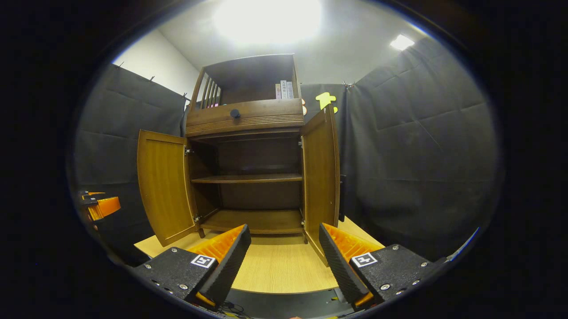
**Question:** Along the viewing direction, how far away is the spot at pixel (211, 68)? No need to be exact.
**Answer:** 615 millimeters

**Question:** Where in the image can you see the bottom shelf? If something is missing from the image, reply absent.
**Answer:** (257, 220)

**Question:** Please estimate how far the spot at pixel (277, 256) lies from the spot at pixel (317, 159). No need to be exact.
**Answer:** 482 millimeters

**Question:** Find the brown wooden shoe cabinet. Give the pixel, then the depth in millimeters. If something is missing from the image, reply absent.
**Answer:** (245, 118), 550 millimeters

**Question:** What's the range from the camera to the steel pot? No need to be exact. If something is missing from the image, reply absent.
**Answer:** absent

